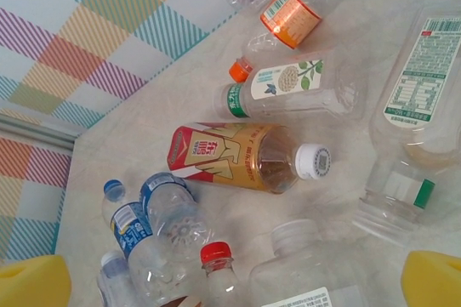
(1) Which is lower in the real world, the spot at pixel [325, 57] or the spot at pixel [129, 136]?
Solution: spot at pixel [129, 136]
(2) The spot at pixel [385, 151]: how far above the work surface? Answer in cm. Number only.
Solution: 4.6
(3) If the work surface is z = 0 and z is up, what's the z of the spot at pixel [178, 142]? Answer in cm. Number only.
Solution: 6.5
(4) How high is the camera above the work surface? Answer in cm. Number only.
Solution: 27.3
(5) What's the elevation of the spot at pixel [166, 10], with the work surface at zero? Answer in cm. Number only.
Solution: 6.6
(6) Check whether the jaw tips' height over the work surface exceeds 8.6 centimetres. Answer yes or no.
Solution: Yes
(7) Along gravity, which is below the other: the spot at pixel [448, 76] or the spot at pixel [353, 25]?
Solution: spot at pixel [353, 25]
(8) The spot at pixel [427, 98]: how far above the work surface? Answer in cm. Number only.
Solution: 5.9
